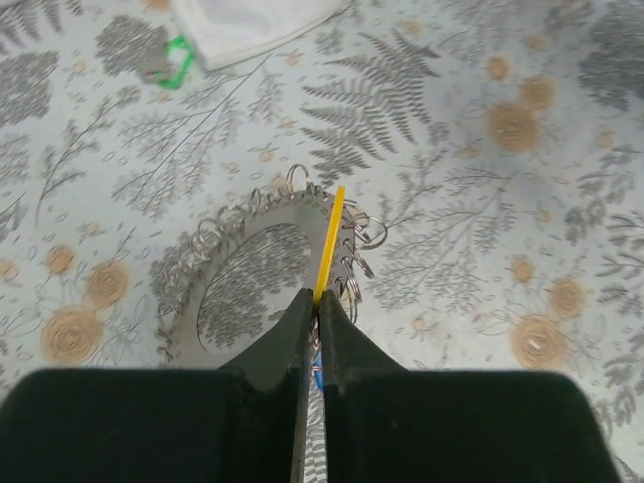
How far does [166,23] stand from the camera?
32.1 centimetres

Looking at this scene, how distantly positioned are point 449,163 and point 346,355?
10.09 inches

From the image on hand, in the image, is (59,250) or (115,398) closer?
(115,398)

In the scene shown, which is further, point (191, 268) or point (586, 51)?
point (586, 51)

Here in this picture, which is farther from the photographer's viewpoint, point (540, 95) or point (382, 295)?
point (540, 95)

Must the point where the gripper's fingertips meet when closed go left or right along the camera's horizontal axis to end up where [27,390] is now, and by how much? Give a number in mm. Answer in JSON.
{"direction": "left", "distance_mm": 22}

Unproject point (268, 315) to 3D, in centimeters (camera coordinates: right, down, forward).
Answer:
(-3.9, 4.8, 27.3)

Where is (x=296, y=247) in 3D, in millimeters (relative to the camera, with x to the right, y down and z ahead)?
(-20, 0, 285)

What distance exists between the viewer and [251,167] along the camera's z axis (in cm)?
29.7

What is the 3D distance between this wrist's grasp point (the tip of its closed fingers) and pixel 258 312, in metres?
0.134

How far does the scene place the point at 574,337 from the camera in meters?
0.281

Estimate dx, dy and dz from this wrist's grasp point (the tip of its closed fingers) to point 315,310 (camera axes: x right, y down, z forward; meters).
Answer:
(0.001, 0.004, -0.012)

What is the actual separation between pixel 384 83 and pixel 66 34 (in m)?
0.261

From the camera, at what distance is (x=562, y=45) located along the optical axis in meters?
0.338

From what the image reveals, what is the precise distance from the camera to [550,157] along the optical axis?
313 millimetres

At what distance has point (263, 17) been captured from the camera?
0.314 metres

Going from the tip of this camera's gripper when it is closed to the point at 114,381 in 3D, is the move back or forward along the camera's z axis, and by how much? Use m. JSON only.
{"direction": "back", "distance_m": 0.115}

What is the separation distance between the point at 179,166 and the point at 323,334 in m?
0.235

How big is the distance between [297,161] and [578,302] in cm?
23.5

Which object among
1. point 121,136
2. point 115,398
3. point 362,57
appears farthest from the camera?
point 362,57

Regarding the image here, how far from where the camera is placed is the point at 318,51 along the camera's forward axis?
323mm

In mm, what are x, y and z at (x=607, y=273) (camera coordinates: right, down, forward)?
(215, 20, 294)

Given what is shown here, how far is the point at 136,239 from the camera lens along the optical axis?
0.280 metres

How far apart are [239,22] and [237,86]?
53mm

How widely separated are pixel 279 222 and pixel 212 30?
0.168m

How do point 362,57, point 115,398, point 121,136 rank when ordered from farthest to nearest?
point 362,57, point 121,136, point 115,398

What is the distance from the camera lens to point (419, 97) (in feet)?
1.045
